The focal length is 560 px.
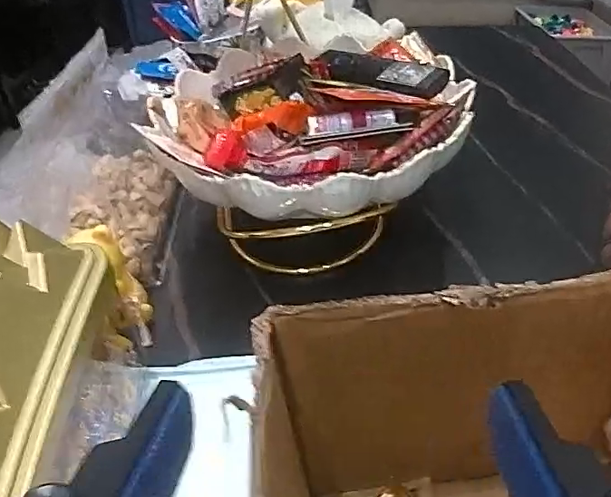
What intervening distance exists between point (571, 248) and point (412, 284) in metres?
0.149

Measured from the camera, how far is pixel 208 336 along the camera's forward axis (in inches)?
16.49

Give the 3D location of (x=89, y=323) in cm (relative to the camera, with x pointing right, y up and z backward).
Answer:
(-12.5, -4.3, -30.3)

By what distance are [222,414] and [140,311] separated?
0.118 meters

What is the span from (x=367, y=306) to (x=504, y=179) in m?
0.383

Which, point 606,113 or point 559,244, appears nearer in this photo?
point 559,244

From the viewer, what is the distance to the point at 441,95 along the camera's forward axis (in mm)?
440

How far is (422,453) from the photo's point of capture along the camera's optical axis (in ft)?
0.886

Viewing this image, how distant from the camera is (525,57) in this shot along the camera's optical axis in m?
0.794

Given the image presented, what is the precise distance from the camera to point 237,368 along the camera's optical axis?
384 mm

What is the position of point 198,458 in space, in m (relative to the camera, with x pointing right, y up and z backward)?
(-0.069, -0.132, -0.330)

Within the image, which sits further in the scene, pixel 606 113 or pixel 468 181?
pixel 606 113

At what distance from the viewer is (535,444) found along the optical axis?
0.293 feet

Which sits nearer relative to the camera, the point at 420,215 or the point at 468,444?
the point at 468,444

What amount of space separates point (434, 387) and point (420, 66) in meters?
0.315

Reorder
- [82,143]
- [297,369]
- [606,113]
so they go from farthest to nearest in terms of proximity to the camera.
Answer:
[606,113] > [82,143] > [297,369]

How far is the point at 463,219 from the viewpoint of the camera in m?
0.493

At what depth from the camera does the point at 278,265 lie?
470mm

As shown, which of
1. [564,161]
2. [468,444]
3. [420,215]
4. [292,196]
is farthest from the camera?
[564,161]

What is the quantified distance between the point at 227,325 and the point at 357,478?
0.590ft

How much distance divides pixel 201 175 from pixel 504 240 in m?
0.261

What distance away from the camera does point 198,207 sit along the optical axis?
55.5 cm

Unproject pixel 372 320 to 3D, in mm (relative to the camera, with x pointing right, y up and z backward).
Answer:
(25, -28, -212)
